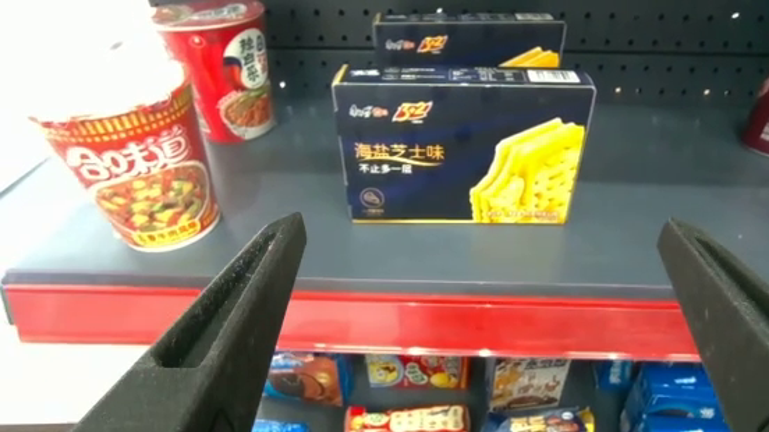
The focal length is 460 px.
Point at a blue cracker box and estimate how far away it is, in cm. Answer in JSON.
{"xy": [463, 137], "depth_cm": 29.2}
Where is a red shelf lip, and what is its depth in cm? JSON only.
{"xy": [360, 322], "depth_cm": 29.1}
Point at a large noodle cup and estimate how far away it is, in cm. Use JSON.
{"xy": [131, 152], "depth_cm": 25.7}
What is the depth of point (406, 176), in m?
0.309
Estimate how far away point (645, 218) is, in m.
0.337
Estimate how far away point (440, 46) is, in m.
0.396
